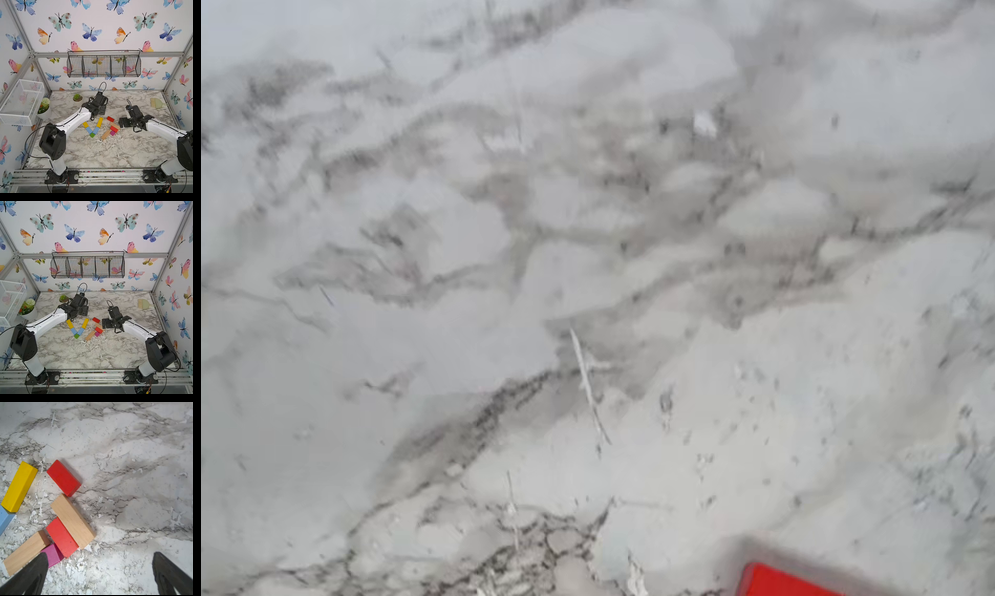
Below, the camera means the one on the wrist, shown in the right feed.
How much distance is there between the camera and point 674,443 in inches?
10.59

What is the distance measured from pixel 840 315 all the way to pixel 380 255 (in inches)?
7.27

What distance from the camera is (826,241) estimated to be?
11.95 inches

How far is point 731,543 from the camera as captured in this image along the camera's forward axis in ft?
0.84

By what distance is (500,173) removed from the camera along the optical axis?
0.31 metres

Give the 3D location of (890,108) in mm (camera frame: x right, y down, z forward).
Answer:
(117, -70, 328)

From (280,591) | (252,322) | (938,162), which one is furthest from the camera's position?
(938,162)

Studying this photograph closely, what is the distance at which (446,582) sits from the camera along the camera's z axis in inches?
9.62

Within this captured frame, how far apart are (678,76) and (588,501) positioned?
17.8 cm

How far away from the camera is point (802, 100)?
0.33 meters

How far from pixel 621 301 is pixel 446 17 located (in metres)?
0.15

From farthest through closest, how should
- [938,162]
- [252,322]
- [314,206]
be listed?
[938,162], [314,206], [252,322]

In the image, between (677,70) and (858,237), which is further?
(677,70)

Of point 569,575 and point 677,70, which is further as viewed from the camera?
point 677,70

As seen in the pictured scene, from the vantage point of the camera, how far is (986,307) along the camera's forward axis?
0.30 metres

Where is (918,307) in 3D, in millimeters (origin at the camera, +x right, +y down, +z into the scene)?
(119, 6, 295)

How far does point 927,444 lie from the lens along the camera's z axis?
0.28 metres

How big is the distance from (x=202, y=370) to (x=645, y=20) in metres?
0.24

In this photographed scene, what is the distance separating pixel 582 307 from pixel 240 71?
19.2 cm

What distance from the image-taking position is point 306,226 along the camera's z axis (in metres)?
0.29

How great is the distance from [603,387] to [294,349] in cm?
12.7

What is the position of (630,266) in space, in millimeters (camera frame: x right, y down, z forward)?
(11, -10, 294)

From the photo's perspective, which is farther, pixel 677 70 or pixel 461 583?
pixel 677 70
